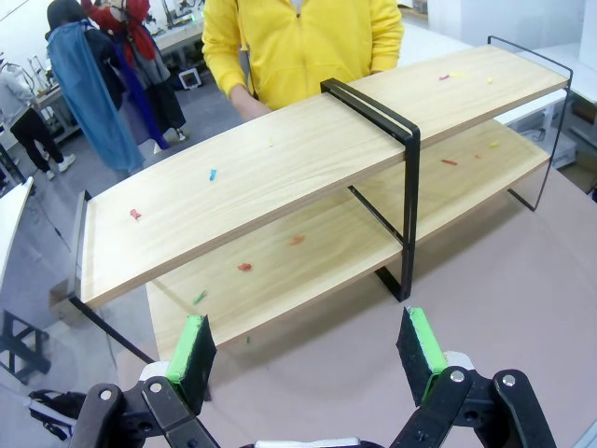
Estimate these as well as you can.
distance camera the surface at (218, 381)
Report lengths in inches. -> approx. 22.4 inches
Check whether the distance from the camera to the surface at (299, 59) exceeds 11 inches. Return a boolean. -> true
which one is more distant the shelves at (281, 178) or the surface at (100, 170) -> the surface at (100, 170)
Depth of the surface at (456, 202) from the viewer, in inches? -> approx. 20.7 inches
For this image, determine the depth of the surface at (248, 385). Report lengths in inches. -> approx. 21.8 inches
